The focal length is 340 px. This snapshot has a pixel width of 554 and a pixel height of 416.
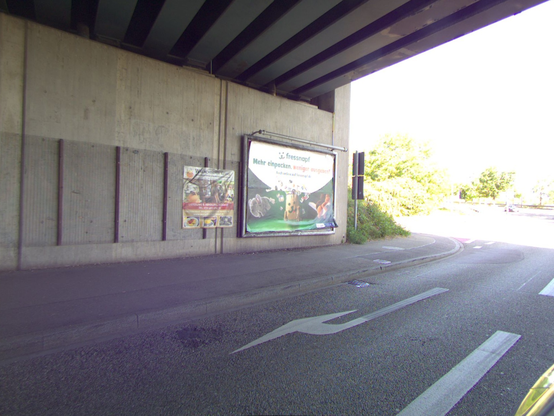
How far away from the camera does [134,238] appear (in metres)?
7.67

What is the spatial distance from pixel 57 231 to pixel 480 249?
46.3 ft

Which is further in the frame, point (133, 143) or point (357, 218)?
point (357, 218)

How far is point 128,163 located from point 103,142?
0.63 meters

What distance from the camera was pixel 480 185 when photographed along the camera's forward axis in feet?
203

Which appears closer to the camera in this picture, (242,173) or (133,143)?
(133,143)

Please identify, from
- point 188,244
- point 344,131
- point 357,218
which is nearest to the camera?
point 188,244

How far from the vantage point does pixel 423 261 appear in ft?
32.9

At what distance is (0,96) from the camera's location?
6.11m

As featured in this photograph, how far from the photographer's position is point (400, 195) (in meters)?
48.4

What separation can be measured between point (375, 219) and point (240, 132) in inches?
283

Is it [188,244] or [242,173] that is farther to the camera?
[242,173]

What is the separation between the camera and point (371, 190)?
162 feet

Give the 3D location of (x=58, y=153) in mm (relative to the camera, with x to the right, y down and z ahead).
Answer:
(-4258, -1020, 6693)

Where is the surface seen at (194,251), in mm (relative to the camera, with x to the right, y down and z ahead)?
(-2058, 1054, 8617)

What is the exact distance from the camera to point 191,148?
27.9 feet

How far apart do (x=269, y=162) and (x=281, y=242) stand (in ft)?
7.77

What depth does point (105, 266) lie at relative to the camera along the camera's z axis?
22.5 ft

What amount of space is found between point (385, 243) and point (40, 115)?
10.8m

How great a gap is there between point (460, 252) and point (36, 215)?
12.8 metres

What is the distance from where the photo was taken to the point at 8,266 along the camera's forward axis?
20.6 ft

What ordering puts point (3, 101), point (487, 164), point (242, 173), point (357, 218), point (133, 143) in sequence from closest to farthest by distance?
point (3, 101) → point (133, 143) → point (242, 173) → point (357, 218) → point (487, 164)

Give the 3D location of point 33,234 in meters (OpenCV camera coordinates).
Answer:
(-4.58, 0.48, 6.46)
